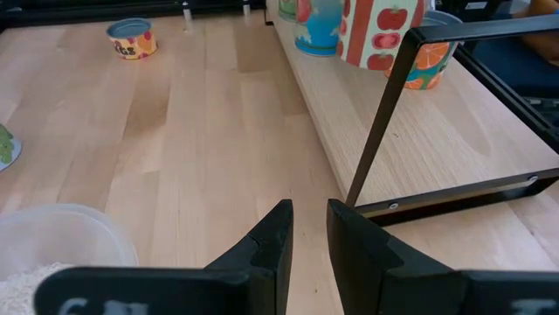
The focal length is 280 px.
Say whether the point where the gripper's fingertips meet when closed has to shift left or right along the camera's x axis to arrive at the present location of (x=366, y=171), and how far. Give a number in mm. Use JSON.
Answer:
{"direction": "right", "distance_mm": 42}

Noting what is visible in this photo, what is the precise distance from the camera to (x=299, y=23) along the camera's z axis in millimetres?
336

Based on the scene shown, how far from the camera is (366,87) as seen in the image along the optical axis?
30.9 cm

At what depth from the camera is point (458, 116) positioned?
278 millimetres

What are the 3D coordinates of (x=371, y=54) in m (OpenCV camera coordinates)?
(0.081, -0.096, 0.256)

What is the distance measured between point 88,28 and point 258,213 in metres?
0.474

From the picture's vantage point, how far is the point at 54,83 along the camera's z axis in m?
0.385

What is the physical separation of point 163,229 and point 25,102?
0.283 meters

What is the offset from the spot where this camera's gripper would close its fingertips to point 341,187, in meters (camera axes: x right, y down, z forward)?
(0.039, 0.003, 0.124)

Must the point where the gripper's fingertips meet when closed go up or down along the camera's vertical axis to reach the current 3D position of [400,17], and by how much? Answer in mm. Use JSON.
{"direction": "up", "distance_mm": 135}

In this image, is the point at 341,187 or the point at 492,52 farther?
the point at 492,52

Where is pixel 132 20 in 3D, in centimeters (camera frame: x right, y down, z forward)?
(-23.0, -21.4, 43.0)

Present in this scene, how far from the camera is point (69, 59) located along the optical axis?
0.421m

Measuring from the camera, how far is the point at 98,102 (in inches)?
14.20

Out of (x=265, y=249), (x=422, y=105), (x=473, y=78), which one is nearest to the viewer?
(x=265, y=249)

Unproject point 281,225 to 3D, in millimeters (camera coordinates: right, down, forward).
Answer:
(0, 19, 81)

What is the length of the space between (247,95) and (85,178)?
205mm

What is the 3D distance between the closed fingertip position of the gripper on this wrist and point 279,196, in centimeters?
16.5

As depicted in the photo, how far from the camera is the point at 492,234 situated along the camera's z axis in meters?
0.247

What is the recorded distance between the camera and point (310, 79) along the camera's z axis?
1.046 feet

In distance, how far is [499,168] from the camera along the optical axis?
9.37 inches

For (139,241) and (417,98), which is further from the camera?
(417,98)

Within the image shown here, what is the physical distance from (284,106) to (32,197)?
0.915ft

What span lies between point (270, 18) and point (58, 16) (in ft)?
1.205

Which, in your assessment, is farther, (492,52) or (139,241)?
(492,52)

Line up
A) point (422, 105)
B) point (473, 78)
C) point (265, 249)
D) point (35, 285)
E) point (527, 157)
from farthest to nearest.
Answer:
point (473, 78), point (422, 105), point (527, 157), point (35, 285), point (265, 249)

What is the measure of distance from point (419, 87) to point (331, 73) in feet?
0.315
